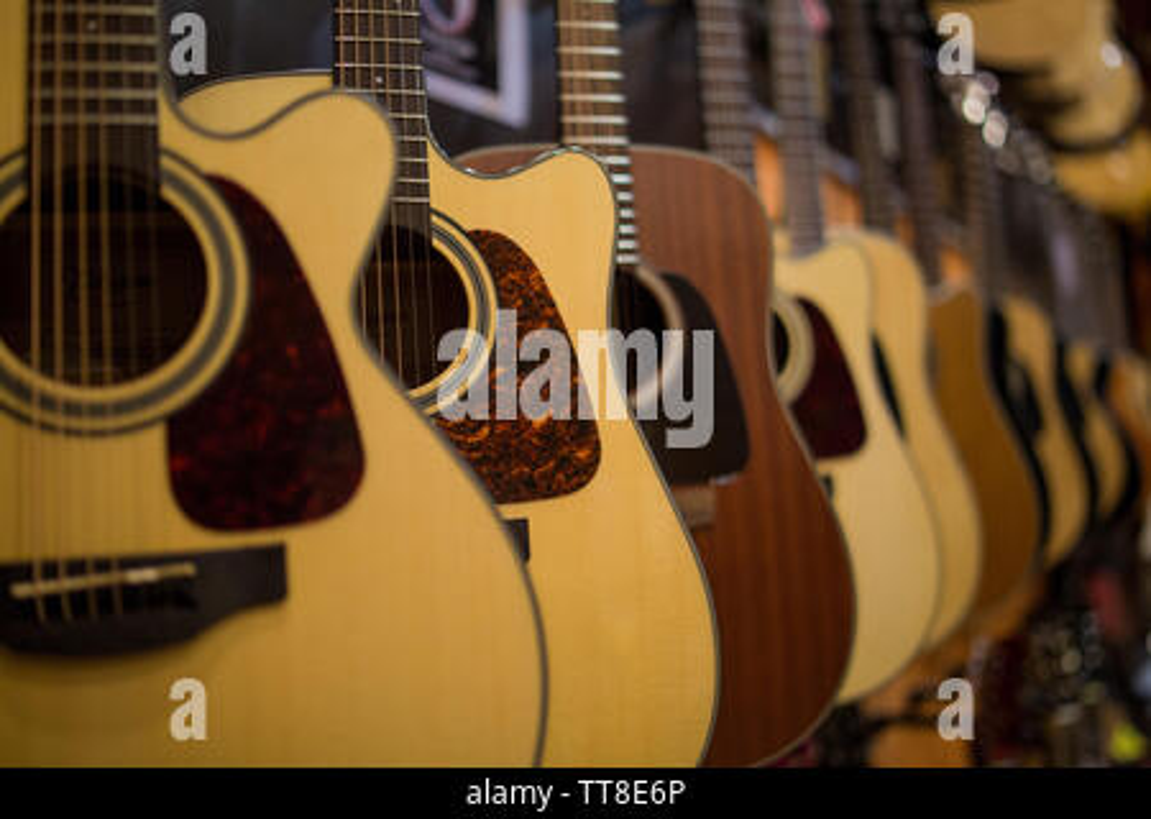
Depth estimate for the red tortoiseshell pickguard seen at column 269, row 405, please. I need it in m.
About 0.934 meters.
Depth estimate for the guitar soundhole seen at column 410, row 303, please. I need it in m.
About 1.032 meters.
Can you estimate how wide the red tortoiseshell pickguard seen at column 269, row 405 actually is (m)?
0.094 meters or so.
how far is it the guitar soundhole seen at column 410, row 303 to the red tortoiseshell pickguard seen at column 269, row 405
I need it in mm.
Around 136 millimeters, point to point.
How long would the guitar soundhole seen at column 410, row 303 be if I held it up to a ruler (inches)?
3.8 inches end to end.
